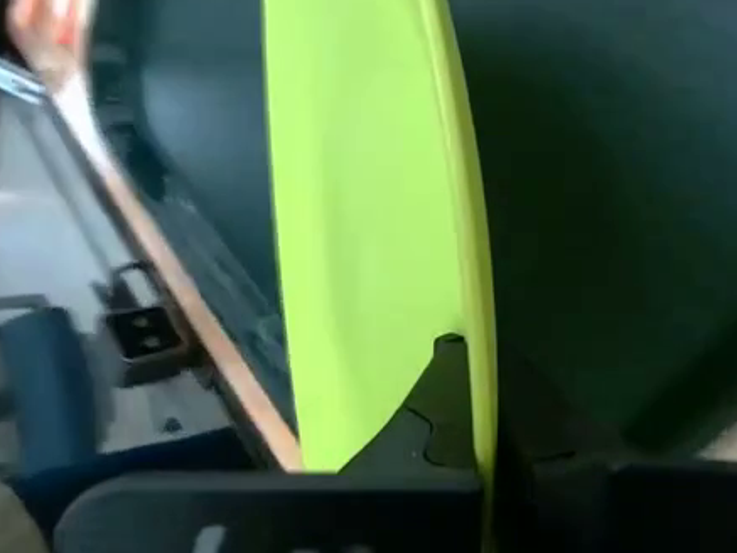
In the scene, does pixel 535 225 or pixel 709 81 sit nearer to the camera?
pixel 709 81

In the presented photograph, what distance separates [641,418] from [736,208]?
7.7 centimetres

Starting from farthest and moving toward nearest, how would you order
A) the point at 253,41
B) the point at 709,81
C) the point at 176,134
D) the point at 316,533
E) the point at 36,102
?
the point at 36,102
the point at 176,134
the point at 253,41
the point at 709,81
the point at 316,533

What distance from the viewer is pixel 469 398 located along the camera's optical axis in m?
0.078

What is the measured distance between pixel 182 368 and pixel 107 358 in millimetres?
46

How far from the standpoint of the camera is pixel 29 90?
1.780 feet

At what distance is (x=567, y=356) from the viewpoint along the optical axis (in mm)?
204

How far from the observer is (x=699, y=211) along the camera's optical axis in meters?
0.170

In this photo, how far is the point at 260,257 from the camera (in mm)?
323

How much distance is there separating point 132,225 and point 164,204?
2.16 inches

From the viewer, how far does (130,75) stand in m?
0.406

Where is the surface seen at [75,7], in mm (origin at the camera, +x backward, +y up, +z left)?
(-472, 225, 244)

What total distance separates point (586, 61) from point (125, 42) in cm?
34.3

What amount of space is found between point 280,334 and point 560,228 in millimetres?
171

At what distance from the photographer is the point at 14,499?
61.2 cm

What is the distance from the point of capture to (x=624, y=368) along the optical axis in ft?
0.625

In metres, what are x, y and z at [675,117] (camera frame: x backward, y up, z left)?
(-0.173, 0.052, -0.101)

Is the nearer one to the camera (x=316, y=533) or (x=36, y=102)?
(x=316, y=533)

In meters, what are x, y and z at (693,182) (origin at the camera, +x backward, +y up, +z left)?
(-0.171, 0.030, -0.106)

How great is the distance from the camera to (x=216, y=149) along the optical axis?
0.345 m

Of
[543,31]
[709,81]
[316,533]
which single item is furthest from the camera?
[543,31]

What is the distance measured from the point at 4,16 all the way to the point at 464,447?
688 millimetres

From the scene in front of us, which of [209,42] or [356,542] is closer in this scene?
[356,542]
